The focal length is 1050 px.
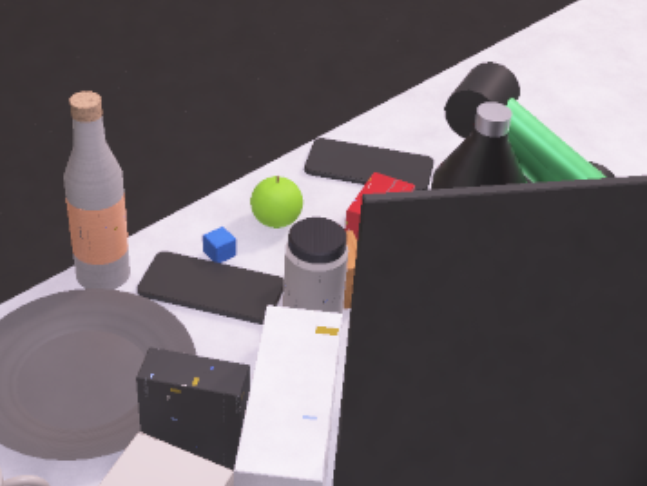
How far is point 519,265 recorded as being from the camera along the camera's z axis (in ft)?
2.120

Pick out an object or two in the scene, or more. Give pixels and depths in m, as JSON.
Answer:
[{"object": "phone", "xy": [211, 287], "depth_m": 1.154}]

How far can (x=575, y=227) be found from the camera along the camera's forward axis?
63.3 cm

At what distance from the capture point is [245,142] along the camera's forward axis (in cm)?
274.5

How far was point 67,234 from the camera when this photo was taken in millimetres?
2428

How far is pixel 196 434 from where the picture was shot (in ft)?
2.878

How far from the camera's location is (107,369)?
1.062 meters

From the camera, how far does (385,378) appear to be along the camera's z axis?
693 mm
